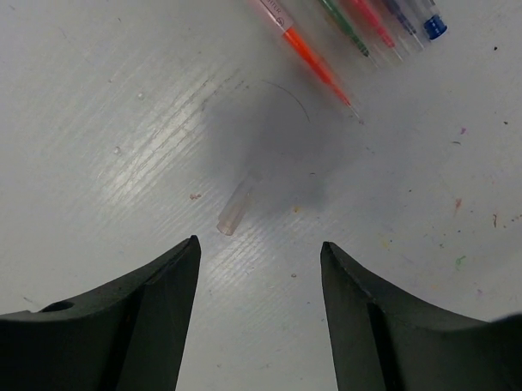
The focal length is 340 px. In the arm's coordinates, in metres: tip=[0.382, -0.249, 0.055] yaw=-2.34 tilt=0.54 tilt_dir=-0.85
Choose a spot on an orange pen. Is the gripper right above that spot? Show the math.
Orange pen: pixel (290, 36)
Going straight down, the gripper lands at: (260, 214)
Gap right in the picture ~ 0.014 m
Gap up in the picture ~ 0.089 m
Picture right, in the arm's axes = (cos(yaw), sin(yaw)) = (cos(-2.34), sin(-2.34)) = (-0.696, -0.718)
Picture up, in the arm's axes = (-sin(yaw), cos(yaw)) = (0.718, -0.696)
Move = gap right * picture right + gap up * picture up = 0.014 * (-0.696, -0.718) + 0.089 * (0.718, -0.696) = (0.054, -0.072) m
New position = tip + move = (0.382, -0.249) + (0.054, -0.072) = (0.436, -0.321) m
Distance to move = sqrt(0.054**2 + (-0.072)**2) = 0.090 m
Lined up (within 0.02 m)? 0.090 >= 0.02, so no
